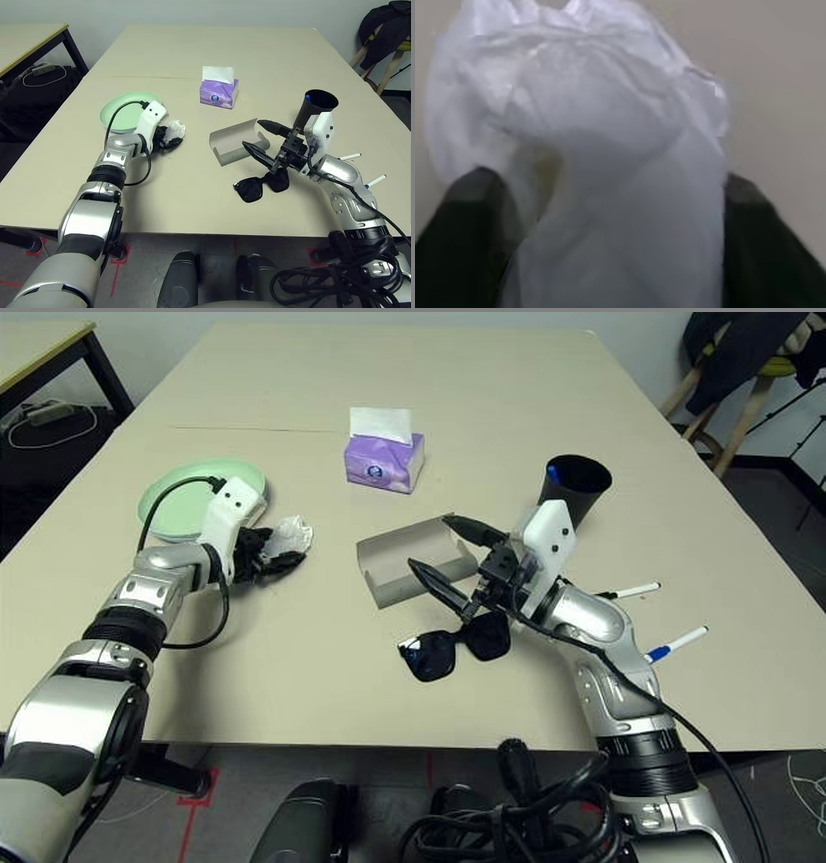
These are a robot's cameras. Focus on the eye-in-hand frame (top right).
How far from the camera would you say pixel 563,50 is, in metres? Depth: 0.099 m.
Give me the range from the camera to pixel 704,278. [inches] It's about 3.6 in away.
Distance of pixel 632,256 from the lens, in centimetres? The camera is 9.1 cm from pixel 632,256.
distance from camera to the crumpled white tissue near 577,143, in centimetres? The depth is 9.3 cm.
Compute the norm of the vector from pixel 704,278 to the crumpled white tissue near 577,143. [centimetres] The distance is about 2.6 cm.
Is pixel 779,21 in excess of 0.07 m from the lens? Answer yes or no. Yes.
